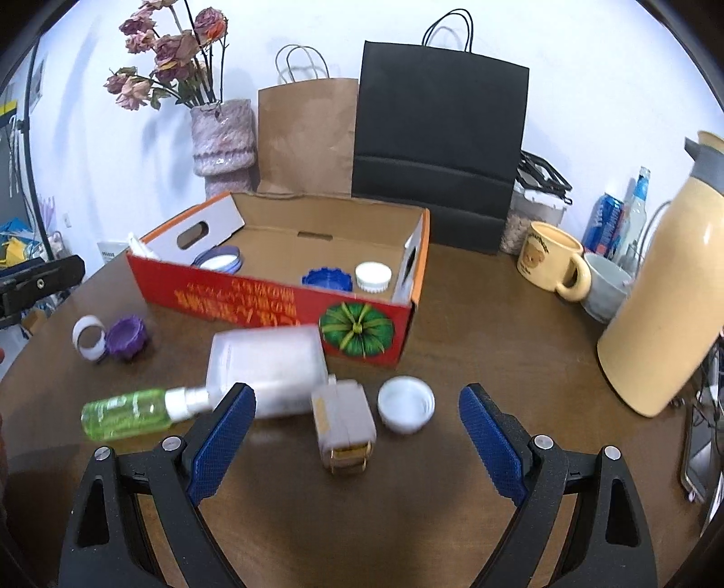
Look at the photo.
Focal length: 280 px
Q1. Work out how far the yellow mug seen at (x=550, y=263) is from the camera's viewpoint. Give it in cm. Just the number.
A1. 32.2

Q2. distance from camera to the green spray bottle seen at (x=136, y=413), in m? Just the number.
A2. 0.140

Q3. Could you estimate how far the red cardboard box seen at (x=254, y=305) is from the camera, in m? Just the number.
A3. 0.222

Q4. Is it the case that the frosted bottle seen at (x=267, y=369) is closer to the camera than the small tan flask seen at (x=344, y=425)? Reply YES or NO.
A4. NO.

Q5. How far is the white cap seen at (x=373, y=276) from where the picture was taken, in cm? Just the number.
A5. 30.6

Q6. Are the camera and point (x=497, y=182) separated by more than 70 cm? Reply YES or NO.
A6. NO.

